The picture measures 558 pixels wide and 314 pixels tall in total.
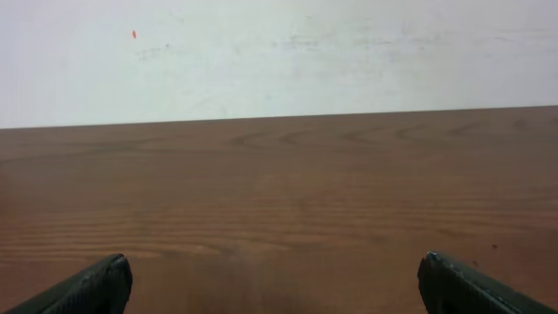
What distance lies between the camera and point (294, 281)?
282 mm

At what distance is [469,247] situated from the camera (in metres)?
0.318

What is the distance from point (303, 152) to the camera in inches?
18.98

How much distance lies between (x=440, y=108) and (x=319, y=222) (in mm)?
424

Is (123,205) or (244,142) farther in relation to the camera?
(244,142)

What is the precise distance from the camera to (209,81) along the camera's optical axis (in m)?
0.545

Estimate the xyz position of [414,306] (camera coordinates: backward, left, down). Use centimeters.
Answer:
(-26.1, -11.7, 13.0)

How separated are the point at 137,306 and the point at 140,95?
0.395 metres

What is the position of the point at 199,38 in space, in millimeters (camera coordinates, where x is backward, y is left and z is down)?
(-509, 134, -198)

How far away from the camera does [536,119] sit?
597 mm

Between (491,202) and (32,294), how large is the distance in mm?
506

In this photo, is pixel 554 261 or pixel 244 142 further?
pixel 244 142

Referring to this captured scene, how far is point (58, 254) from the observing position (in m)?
0.308

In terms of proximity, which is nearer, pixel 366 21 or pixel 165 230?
pixel 165 230

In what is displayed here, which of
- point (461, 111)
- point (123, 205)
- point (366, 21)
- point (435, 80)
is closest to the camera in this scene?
point (123, 205)

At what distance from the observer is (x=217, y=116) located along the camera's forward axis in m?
0.580

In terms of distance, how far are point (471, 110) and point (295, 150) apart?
0.409m

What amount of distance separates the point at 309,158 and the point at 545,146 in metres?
0.398

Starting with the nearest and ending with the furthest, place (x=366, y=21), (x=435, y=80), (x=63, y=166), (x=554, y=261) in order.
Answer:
(x=554, y=261), (x=63, y=166), (x=366, y=21), (x=435, y=80)

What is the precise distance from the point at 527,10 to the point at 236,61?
1.712ft

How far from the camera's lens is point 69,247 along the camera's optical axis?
0.317 meters

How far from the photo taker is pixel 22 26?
1.556 feet

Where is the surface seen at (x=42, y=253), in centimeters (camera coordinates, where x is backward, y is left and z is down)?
(-30.9, 24.6, 10.1)
